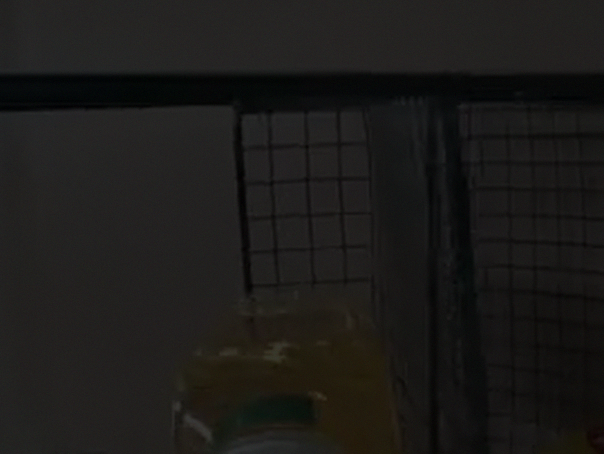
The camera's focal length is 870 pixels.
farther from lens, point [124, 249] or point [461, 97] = point [124, 249]
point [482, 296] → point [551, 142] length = 8.8cm
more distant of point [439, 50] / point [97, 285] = point [97, 285]
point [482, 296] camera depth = 44.5cm
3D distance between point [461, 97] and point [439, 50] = 28.6cm
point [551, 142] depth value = 40.9cm
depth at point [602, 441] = 33.7cm
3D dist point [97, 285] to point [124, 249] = 5.3cm
